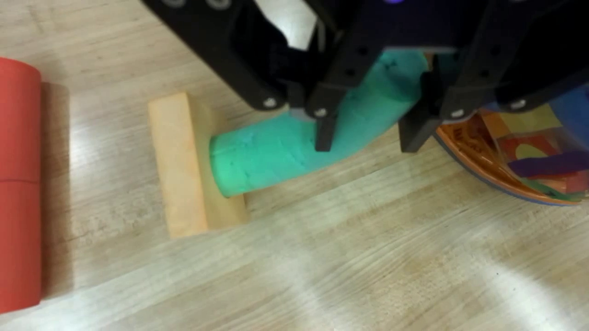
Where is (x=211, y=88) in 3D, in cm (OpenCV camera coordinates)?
(-6.3, -5.9, 25.1)

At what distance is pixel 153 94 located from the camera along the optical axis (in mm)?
245

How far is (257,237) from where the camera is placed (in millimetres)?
242

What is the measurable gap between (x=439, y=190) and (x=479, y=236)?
4.4cm

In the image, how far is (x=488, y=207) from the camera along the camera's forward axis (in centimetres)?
25.2

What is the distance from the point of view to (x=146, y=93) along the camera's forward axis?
246mm

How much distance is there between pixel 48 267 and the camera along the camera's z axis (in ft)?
0.74

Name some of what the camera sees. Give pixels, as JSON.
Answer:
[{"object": "green curved cylinder", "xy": [285, 149]}]

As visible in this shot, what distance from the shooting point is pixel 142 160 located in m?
0.24

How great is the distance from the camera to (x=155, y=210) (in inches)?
9.27

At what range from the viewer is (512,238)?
249 millimetres

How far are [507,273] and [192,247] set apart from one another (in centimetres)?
22.7

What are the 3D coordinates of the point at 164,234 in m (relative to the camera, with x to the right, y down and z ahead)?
(-0.091, 0.047, 0.234)
